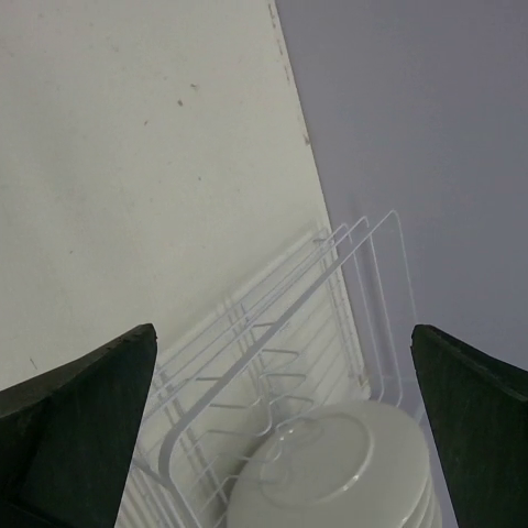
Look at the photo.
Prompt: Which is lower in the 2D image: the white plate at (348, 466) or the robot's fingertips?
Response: In the 2D image, the white plate at (348, 466) appears lower than the robot's fingertips.

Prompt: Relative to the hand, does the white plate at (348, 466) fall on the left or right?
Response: Right, I think.

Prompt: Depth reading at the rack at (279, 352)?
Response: About 522 millimetres.

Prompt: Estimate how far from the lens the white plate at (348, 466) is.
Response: 371 millimetres, roughly.

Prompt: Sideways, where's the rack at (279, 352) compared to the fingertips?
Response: Estimate: 7 millimetres left.

